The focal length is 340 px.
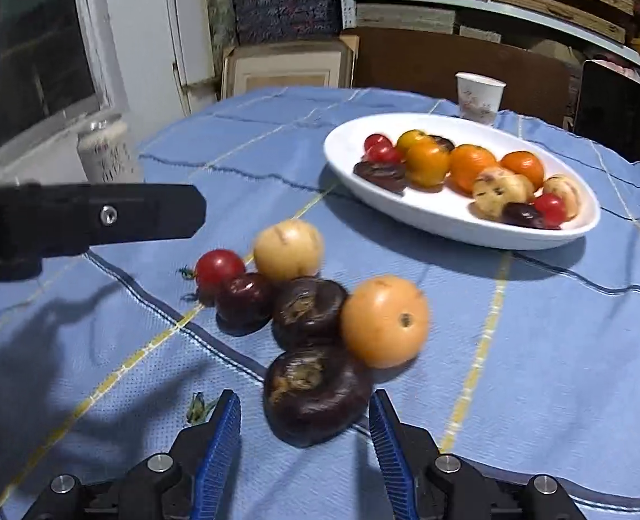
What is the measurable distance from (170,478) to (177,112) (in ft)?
5.349

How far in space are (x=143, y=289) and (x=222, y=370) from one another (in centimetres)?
9.5

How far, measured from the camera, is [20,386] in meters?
0.146

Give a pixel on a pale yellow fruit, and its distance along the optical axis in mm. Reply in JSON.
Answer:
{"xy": [288, 250], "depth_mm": 178}

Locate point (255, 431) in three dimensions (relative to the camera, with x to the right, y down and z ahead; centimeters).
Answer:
(-2.8, 7.4, 13.4)

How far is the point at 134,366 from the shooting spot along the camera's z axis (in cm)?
16.1

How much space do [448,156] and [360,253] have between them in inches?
4.81

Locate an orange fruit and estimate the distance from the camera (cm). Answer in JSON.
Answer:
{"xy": [385, 321], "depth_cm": 14.0}

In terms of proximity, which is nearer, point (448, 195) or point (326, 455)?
point (326, 455)

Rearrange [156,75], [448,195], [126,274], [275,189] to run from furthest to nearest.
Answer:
[156,75]
[275,189]
[448,195]
[126,274]

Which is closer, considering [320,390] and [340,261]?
[320,390]

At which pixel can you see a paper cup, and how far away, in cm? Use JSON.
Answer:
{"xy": [479, 90], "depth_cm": 40.4}

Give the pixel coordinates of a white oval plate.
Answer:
(343, 163)

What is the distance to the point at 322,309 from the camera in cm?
16.2

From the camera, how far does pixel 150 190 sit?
95 mm

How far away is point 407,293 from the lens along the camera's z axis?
150 mm

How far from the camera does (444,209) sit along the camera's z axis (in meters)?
0.258

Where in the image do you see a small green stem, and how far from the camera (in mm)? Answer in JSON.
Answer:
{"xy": [199, 408], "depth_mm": 142}

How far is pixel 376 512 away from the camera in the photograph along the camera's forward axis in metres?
0.104

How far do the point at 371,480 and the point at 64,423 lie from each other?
6.34 inches

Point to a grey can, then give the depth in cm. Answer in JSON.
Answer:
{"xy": [106, 151], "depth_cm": 29.1}

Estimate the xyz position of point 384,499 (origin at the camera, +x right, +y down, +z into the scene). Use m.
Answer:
(0.027, 0.092, 0.108)

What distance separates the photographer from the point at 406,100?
0.572m
